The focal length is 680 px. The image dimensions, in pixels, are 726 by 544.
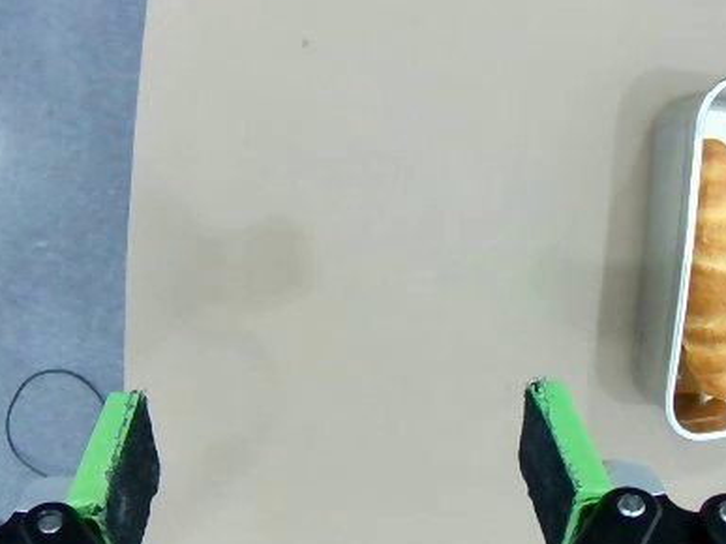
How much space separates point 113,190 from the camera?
1.166 m

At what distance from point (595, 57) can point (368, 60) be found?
0.121 m

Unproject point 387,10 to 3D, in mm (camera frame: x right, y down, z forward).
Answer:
(12, -126, 312)

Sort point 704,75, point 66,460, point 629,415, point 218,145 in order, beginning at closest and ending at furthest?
point 218,145 < point 704,75 < point 629,415 < point 66,460

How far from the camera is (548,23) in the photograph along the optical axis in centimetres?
32.3

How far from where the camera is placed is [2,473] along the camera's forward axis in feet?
4.112

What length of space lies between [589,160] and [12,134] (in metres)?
1.107

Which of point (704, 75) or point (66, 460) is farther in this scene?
point (66, 460)

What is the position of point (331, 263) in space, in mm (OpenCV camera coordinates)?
(-16, -4, 334)

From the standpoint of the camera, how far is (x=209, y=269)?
326 millimetres

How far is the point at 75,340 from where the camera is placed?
1213 mm

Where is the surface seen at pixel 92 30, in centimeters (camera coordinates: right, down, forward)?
(-48.8, -42.7, 110.5)

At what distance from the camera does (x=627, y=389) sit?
1.228 feet

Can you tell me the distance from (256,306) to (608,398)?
0.207 meters

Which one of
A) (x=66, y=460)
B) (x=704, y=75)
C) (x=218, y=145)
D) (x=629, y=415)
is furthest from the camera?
(x=66, y=460)

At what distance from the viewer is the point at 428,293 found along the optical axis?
1.130ft

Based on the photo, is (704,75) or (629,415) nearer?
(704,75)

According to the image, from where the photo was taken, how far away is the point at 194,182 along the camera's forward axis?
31.6cm

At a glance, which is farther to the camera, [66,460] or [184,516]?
[66,460]

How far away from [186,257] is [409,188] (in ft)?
0.375

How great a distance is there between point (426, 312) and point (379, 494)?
0.352 ft

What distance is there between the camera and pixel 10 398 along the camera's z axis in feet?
4.009

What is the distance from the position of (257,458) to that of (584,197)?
8.69 inches
